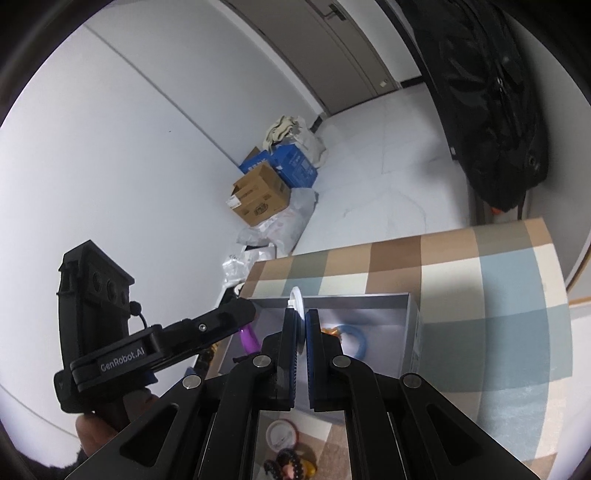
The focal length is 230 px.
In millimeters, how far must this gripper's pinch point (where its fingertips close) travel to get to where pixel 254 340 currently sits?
77

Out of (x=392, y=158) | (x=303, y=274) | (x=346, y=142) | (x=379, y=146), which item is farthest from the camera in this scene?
(x=346, y=142)

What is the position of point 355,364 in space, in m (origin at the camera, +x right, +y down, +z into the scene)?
(0.020, 0.039, 0.075)

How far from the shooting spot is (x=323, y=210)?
3.839 ft

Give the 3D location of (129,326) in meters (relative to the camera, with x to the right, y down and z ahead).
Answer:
(-0.746, 0.301, 0.745)

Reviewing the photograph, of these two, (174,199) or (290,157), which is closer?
(174,199)

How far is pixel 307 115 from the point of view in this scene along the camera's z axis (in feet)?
6.549

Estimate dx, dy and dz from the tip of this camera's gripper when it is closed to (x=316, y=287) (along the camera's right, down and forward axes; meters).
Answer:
(0.018, 0.003, 0.163)

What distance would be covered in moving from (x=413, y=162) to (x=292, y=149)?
2.288 ft

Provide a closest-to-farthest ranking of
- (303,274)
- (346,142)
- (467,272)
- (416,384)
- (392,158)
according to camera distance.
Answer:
(416,384), (467,272), (303,274), (392,158), (346,142)

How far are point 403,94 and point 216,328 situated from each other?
225.2 centimetres

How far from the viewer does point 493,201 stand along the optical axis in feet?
0.984

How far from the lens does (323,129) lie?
78.47 inches

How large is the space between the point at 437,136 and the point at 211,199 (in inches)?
50.73

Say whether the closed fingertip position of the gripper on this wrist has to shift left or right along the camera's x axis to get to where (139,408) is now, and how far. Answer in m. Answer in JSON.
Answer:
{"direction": "left", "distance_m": 0.117}

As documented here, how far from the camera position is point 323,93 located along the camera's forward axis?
1938mm

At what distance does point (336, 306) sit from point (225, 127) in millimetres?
1450

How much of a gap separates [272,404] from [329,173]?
1.434 metres

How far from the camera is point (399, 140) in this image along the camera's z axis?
113.2 cm

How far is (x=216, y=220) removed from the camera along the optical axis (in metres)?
1.150

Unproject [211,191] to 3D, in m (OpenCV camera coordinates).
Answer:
(-0.493, -0.353, 1.137)

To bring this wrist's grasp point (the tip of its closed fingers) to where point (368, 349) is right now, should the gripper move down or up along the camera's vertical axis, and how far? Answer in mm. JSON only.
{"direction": "down", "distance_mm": 51}

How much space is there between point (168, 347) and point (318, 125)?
2.520m

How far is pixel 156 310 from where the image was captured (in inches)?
33.69

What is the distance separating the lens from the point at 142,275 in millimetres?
827

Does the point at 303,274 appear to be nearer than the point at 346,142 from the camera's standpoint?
Yes

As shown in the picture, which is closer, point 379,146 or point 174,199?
point 174,199
